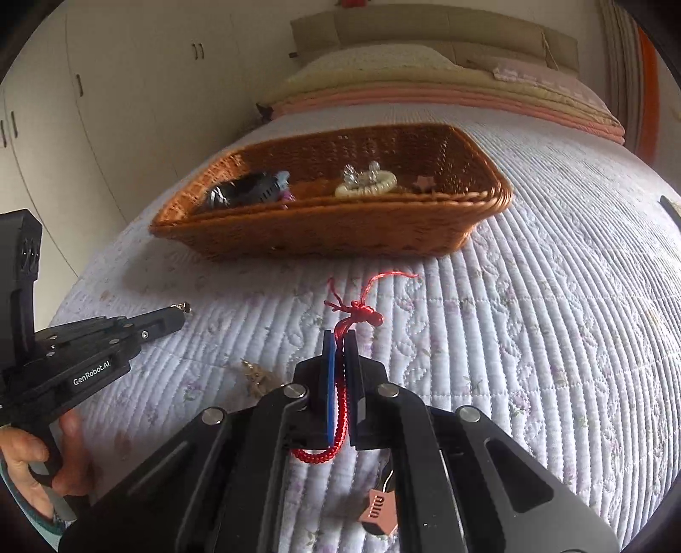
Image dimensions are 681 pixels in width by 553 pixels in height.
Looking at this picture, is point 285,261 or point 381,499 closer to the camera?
point 381,499

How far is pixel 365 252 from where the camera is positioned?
19.2 centimetres

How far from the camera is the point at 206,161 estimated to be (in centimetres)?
58.9

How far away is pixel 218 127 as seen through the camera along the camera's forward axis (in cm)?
137.7

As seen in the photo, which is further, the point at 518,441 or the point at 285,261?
the point at 285,261

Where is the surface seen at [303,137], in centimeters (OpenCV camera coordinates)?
(-4.2, -16.4, 27.6)

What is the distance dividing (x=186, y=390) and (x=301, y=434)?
0.116m

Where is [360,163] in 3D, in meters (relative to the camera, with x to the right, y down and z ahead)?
(0.024, -0.129, 0.279)

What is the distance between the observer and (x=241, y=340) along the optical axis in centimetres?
16.1

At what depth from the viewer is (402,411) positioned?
68mm

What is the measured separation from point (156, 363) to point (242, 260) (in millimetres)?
118

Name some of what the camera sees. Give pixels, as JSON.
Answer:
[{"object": "pink tag", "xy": [376, 511]}, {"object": "red braided cord bracelet", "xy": [340, 409]}, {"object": "beaded cream bracelet", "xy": [365, 187]}]

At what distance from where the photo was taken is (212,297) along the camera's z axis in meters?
0.197

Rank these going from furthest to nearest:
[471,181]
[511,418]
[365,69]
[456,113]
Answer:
[365,69], [456,113], [471,181], [511,418]

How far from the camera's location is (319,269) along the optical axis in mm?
198

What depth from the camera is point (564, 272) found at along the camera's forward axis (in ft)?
0.504

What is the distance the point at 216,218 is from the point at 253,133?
752mm

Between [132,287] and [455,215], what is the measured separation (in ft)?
1.038
